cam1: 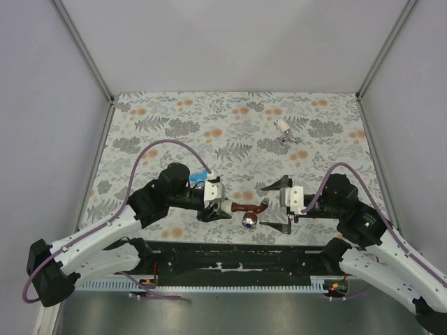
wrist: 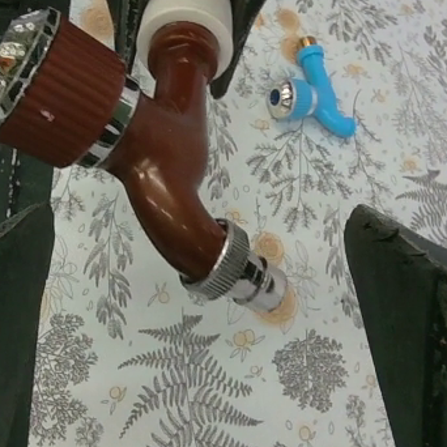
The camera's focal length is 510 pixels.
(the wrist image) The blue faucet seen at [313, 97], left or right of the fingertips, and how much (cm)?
right: 10.4cm
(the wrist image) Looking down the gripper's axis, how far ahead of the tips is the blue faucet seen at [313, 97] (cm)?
25.9cm
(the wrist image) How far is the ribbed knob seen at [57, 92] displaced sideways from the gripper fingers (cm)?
left: 3.4cm
